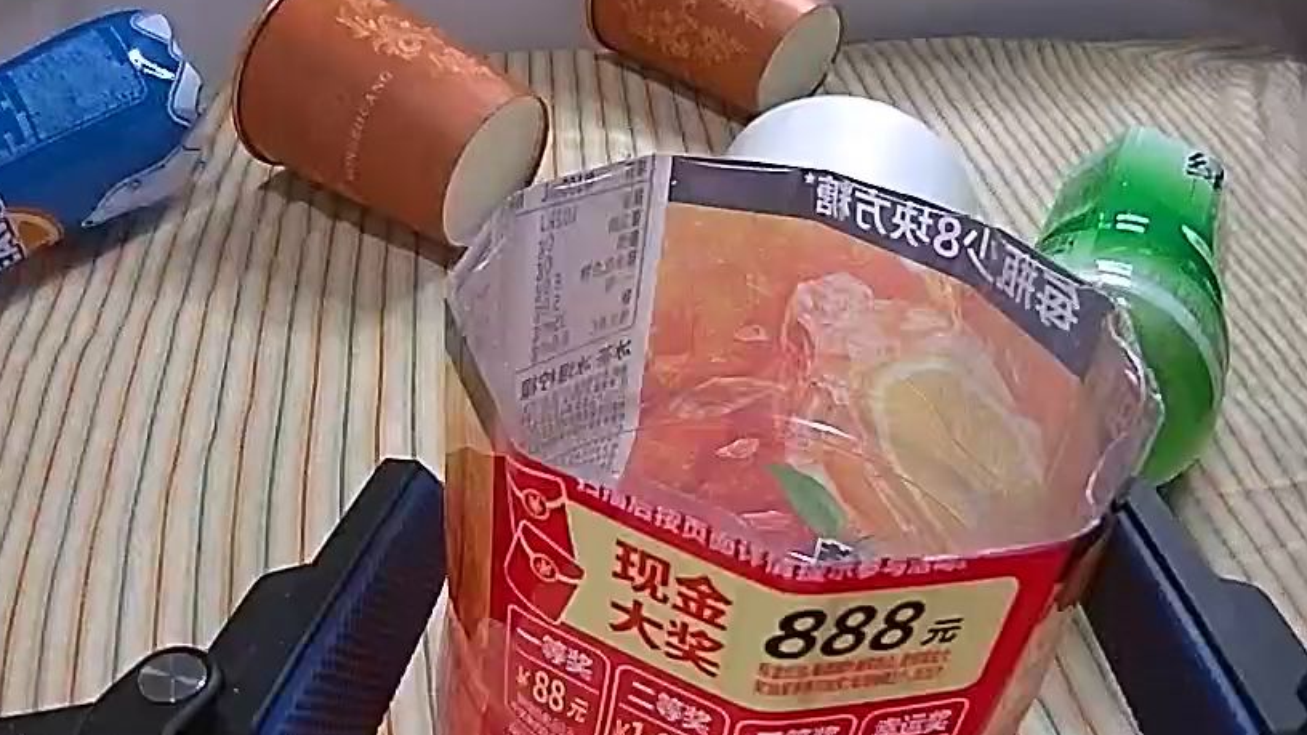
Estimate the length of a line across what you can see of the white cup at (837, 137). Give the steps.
Real size ≈ 5.7 cm
Opposite edges: (755, 119), (968, 168)
Size in pixels = sqrt((968 - 755)^2 + (168 - 119)^2) = 219 px
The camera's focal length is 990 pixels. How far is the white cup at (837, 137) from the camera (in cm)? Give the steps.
Depth = focal length * real size / size in pixels = 990 * 5.7 / 219 = 25.8 cm
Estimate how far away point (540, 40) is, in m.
0.411
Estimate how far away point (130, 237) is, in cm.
27.6
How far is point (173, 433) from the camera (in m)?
0.219
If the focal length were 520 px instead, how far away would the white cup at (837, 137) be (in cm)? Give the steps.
Depth = focal length * real size / size in pixels = 520 * 5.7 / 219 = 13.5 cm
